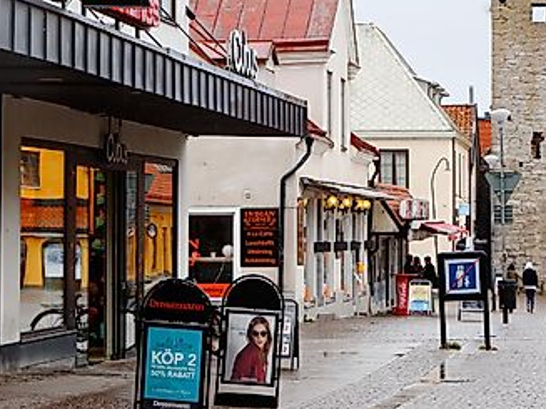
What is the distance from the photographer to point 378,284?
5203cm

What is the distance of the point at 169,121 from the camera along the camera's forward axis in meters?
27.7

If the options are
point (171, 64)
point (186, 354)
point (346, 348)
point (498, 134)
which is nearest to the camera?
point (186, 354)

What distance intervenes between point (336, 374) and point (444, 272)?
6102mm

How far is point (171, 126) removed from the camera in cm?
2890

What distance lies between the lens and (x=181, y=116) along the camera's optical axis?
1044 inches

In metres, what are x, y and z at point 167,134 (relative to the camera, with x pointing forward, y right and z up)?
(29.41, -1.52, 1.02)

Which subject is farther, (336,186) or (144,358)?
(336,186)

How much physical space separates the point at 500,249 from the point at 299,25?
35196mm

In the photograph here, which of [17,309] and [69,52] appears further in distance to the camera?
[17,309]

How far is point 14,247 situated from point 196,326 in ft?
23.8

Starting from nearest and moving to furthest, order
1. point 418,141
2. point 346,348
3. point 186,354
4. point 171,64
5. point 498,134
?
point 186,354
point 171,64
point 346,348
point 498,134
point 418,141

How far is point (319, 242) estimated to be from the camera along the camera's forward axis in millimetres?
43300

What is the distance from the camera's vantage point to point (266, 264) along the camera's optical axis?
1503 inches

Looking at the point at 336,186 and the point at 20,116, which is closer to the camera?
the point at 20,116

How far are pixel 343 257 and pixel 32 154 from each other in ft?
79.5

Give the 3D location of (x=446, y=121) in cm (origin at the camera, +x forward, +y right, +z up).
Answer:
(7093, 611, 294)

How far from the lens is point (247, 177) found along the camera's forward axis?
40378 millimetres

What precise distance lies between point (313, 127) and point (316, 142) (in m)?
1.47

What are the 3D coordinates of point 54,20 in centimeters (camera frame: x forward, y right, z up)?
(1771, -191, 161)

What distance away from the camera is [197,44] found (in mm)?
35235

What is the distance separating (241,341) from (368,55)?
176ft

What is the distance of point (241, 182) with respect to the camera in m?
40.4
